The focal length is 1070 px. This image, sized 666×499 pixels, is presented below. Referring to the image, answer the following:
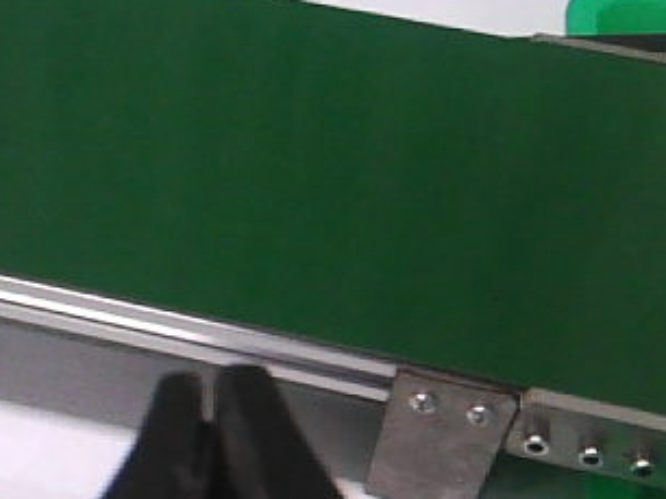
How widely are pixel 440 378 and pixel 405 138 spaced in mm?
90

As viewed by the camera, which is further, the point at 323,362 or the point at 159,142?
the point at 159,142

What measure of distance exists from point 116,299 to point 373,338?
0.073 meters

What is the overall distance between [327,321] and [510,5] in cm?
26.6

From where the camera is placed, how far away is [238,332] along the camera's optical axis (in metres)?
0.302

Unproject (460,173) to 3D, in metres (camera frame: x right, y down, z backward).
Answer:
(0.041, -0.025, -0.349)

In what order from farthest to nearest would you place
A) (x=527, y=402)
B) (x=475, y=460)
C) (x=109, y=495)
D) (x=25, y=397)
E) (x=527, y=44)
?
(x=527, y=44) > (x=25, y=397) > (x=475, y=460) > (x=527, y=402) > (x=109, y=495)

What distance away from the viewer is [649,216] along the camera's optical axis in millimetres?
349

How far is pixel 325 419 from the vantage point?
1.186 ft

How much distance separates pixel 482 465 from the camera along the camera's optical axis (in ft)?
1.068

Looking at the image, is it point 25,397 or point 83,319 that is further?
point 25,397

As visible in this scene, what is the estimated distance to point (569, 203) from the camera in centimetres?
34.8

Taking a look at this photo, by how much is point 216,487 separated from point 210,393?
0.195 m

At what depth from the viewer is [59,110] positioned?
34.2 cm

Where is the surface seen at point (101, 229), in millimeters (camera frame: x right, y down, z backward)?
(-69, -6, -314)

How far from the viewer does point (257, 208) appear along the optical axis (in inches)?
12.93

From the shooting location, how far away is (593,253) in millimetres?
336

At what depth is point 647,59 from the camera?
15.60 inches

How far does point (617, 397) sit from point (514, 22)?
9.95 inches

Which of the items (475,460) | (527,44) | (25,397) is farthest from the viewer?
(527,44)

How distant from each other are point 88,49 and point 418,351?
156mm

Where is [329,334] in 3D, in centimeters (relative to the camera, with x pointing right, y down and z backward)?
(-0.1, 2.4, -30.3)

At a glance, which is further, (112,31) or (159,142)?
(112,31)
